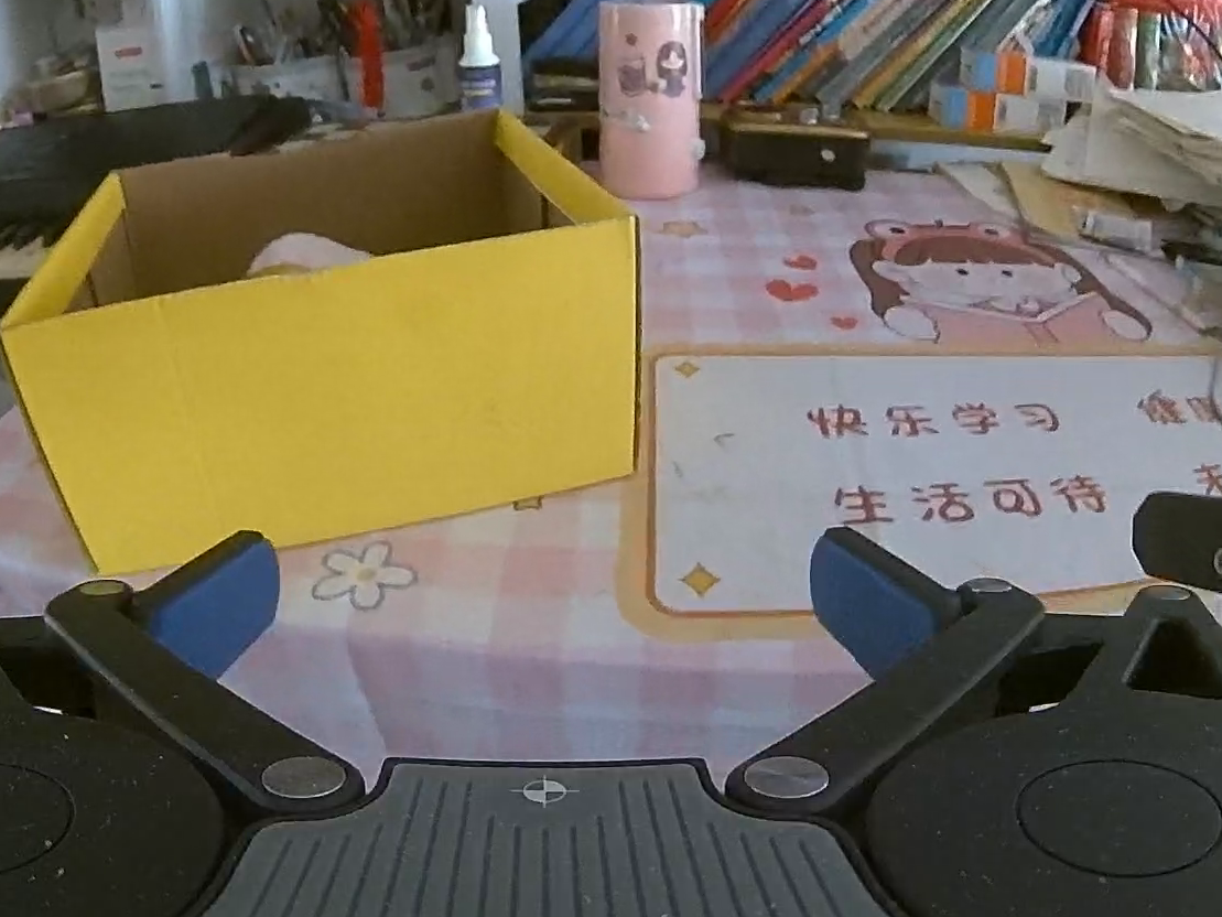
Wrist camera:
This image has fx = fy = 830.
Is the pink cylindrical holder small enough across to fit a 4 centimeters opening?
A: Yes
B: No
B

The yellow cardboard box and the pink cylindrical holder: which is further from the camera?
A: the pink cylindrical holder
B: the yellow cardboard box
A

